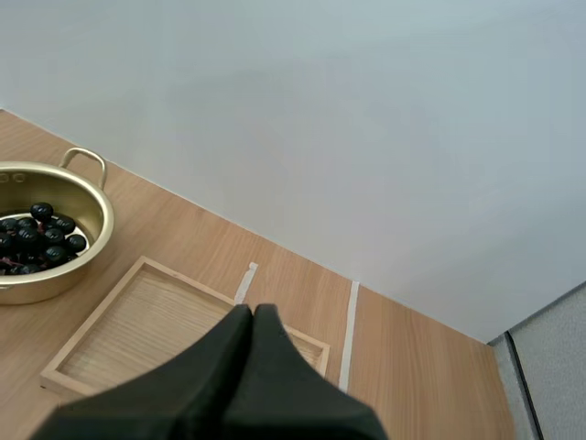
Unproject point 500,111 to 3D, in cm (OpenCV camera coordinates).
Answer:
(22.1, -12.1, 38.2)

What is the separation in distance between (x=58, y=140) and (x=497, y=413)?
0.78 meters

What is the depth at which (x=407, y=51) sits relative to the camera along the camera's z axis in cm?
36.7

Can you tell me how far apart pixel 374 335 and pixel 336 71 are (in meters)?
0.37

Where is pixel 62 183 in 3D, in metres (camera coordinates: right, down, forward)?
(-0.267, -0.045, 0.404)

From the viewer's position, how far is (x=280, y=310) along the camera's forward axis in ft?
1.61

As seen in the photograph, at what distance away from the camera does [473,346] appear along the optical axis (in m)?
0.60

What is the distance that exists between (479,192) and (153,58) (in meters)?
0.44

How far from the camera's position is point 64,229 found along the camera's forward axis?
1.318 ft

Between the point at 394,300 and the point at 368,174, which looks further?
the point at 394,300

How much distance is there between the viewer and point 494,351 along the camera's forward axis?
605 mm

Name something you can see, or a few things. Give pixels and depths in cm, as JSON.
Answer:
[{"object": "tray", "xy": [137, 331], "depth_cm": 38.5}]

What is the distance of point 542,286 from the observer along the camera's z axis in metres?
0.51

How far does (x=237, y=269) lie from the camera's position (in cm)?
51.1

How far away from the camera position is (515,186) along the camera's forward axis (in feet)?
1.41

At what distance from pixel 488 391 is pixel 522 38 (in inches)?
19.11

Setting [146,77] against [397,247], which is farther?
[397,247]

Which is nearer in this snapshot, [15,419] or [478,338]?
[15,419]
